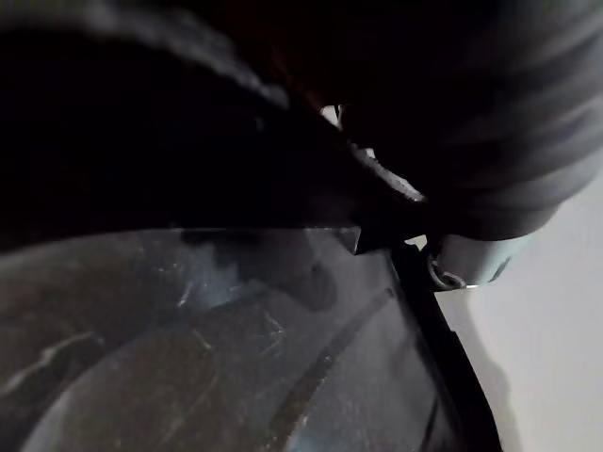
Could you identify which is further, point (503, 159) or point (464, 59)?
point (503, 159)

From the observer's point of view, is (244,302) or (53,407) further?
(244,302)

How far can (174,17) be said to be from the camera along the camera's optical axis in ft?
0.223

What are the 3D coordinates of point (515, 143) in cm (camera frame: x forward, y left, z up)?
(9.4, -6.8, 3.0)

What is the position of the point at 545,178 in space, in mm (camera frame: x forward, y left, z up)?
(113, -94, 22)

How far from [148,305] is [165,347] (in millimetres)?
12

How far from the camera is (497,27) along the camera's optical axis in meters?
0.068

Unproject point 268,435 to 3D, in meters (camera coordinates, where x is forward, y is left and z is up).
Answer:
(0.095, 0.013, -0.067)

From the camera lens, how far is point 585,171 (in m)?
0.116

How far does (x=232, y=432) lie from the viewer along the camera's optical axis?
0.275 feet

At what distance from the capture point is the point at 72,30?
74 mm

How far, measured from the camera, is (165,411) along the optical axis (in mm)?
71

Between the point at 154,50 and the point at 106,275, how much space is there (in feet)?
0.188

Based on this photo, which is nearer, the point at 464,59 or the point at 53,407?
the point at 53,407

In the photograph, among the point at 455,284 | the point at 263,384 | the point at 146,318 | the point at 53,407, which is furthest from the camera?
the point at 455,284

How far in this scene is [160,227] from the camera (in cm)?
8.8

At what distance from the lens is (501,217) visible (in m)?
0.140

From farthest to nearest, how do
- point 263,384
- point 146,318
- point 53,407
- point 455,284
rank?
point 455,284, point 263,384, point 146,318, point 53,407

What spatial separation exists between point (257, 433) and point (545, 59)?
133 mm

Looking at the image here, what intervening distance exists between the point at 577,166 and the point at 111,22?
160mm

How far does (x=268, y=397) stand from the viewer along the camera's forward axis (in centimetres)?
9.8

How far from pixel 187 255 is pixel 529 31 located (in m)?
0.110

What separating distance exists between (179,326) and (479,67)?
0.109m
